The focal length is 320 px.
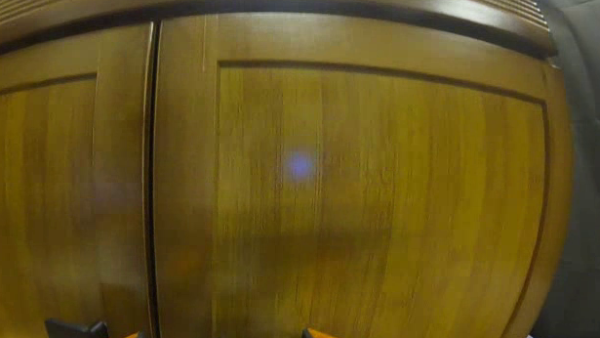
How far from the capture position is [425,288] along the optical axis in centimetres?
14.6

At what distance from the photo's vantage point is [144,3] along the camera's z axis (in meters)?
0.13

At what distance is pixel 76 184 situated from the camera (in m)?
0.13

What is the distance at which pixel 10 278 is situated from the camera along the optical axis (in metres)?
0.12

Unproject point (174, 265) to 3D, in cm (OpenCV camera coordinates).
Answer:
(-5.9, 5.3, 13.4)

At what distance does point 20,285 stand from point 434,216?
25.2cm

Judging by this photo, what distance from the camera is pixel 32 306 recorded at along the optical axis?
0.13 metres

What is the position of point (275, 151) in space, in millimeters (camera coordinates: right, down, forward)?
(-10, -8, 137)

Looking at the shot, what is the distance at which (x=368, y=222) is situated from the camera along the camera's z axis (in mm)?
141

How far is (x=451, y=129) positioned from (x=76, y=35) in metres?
0.21

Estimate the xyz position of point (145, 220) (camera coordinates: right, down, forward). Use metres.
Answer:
(-0.073, 0.027, 0.133)

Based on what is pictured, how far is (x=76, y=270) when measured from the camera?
0.13m

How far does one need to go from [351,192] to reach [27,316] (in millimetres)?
225

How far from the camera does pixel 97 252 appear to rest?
13.1 centimetres

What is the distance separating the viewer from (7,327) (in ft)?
0.41

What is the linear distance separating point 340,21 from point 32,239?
0.22m

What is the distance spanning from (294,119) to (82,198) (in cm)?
11.5

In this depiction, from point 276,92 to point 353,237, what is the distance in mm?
82
